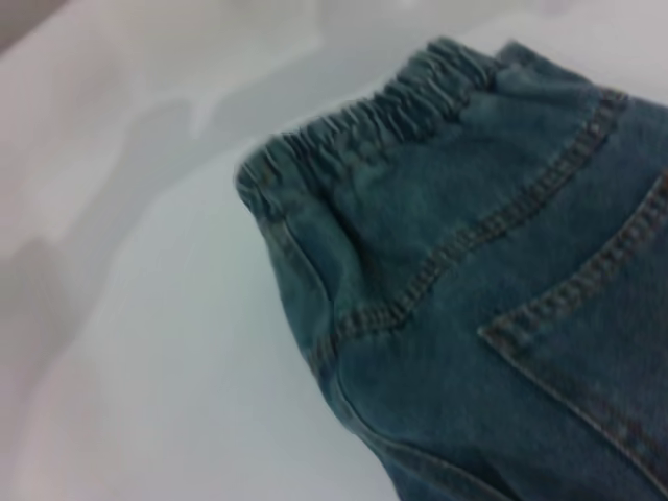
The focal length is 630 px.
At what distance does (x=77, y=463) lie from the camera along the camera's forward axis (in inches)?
13.60

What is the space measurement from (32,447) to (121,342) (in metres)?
0.075

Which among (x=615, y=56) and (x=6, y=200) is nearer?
(x=615, y=56)

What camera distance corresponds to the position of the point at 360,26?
0.444m

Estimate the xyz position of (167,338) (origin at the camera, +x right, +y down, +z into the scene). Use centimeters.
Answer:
(-10.1, 5.0, 36.9)

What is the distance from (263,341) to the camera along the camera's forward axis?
33.7 cm

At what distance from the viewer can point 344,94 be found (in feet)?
1.351

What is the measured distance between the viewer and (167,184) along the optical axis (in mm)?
442

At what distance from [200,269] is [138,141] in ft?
0.488

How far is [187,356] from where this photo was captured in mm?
356

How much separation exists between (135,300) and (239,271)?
0.075 metres

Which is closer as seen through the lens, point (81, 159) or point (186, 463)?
point (186, 463)

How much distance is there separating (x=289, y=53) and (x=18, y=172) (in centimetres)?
25.0

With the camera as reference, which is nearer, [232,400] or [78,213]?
[232,400]

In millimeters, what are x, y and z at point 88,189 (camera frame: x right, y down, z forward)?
(-189, -47, 475)

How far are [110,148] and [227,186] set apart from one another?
0.433ft

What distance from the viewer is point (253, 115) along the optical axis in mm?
443

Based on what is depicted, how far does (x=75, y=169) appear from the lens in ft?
1.623

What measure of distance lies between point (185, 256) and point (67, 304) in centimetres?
9.1

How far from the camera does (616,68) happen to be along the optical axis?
0.332 metres

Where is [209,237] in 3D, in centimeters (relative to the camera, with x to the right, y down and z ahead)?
(-8.3, -0.9, 39.9)
